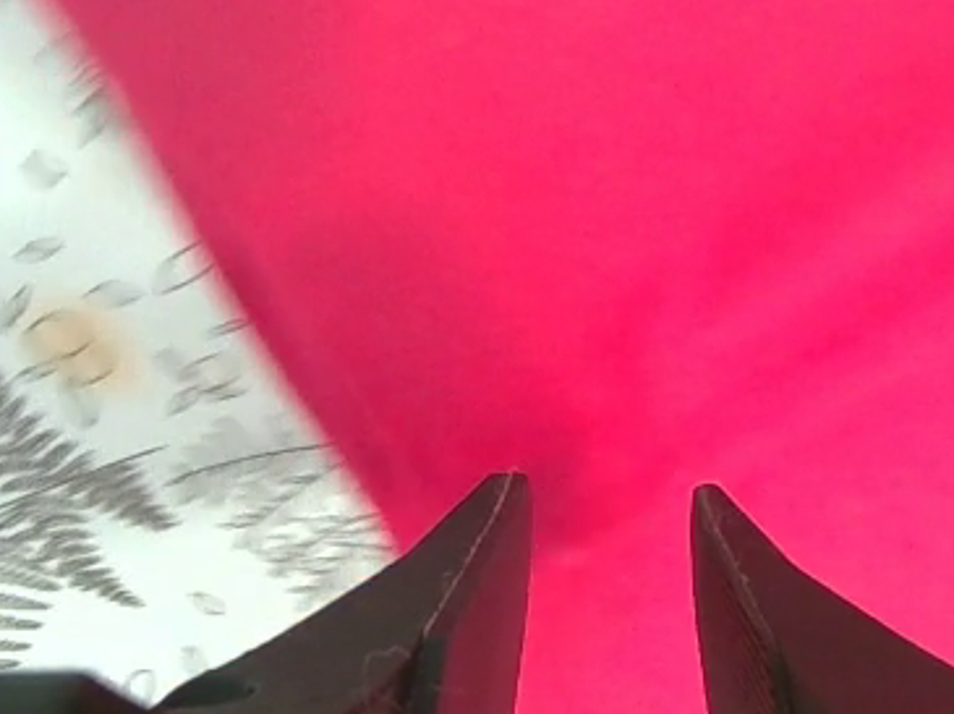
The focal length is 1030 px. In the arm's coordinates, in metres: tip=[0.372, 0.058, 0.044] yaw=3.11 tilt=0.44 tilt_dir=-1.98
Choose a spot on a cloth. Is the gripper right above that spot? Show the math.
Cloth: pixel (926, 142)
Spot straight below the gripper: (571, 390)
Gap right in the picture ≈ 0.063 m
Gap up in the picture ≈ 0.040 m
Picture right, in the arm's axes = (cos(yaw), sin(yaw)) = (cos(3.11), sin(3.11)) = (-1.000, 0.032)
Picture up, in the arm's axes = (-sin(yaw), cos(yaw)) = (-0.032, -1.000)
Move = gap right × picture right + gap up × picture up = 0.063 × (-1.000, 0.032) + 0.040 × (-0.032, -1.000) = (-0.064, -0.038) m
Goal = tip + move = (0.372, 0.058) + (-0.064, -0.038) = (0.308, 0.020) m
Length of the move = √((-0.064)² + (-0.038)²) = 0.074 m
Lined up (within 0.02 m)? 0.074 ≥ 0.02, so no
